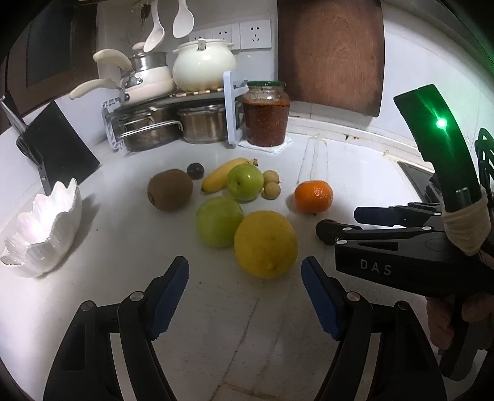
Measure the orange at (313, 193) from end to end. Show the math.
True span: about 3.9 cm
Opposite edges: (312, 180), (315, 213)
Span in pixels = sqrt((315 - 312)^2 + (213 - 180)^2) = 33 px
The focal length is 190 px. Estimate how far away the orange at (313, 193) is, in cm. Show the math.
Distance from the camera = focal length * true span / span in pixels = 190 * 3.9 / 33 = 22.5 cm
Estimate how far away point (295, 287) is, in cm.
15.6
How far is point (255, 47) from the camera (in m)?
0.36
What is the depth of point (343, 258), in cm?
9.8
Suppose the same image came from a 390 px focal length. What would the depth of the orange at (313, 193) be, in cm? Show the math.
Distance from the camera = focal length * true span / span in pixels = 390 * 3.9 / 33 = 46.1 cm
